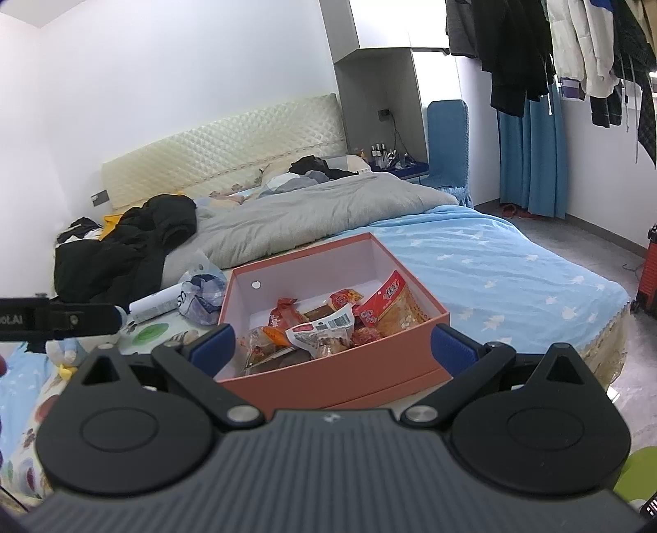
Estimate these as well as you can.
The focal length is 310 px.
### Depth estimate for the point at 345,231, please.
It's about 93.8 cm away.

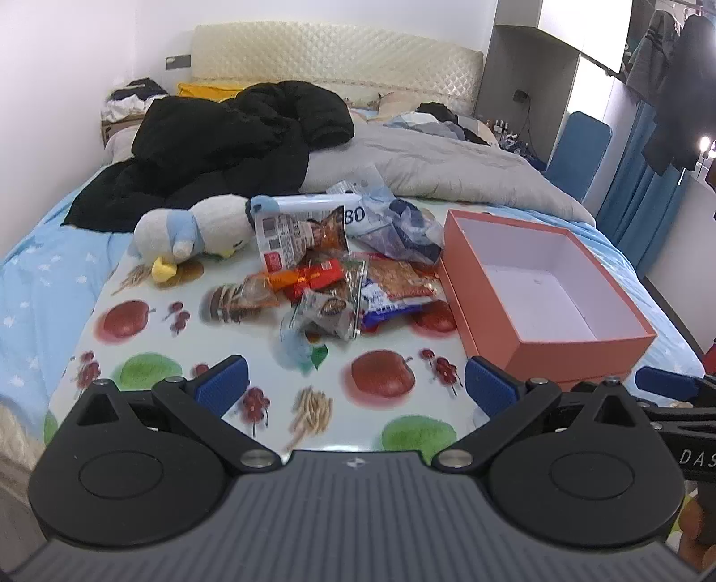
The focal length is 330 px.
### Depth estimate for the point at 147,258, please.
It's about 48.0 cm away.

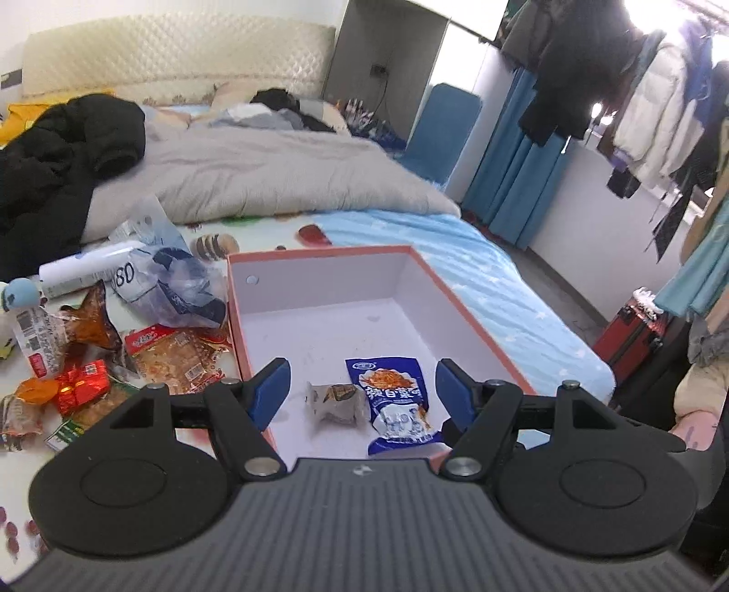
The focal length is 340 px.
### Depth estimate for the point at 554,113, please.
It's about 108.9 cm away.

